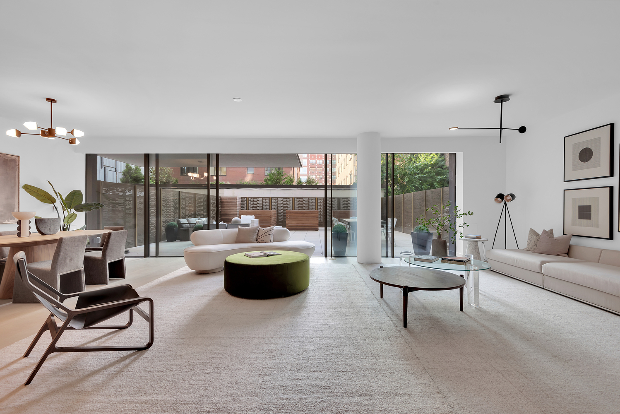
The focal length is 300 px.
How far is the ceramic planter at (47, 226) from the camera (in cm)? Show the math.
Edge pixels: (35, 225), (60, 224)
Physical size ≈ 35.7 cm
Apparent size = √((60 - 35)² + (225 - 224)²) = 25 px
Depth = focal length × physical size / apparent size = 300 × 35.7 / 25 = 428.4 cm
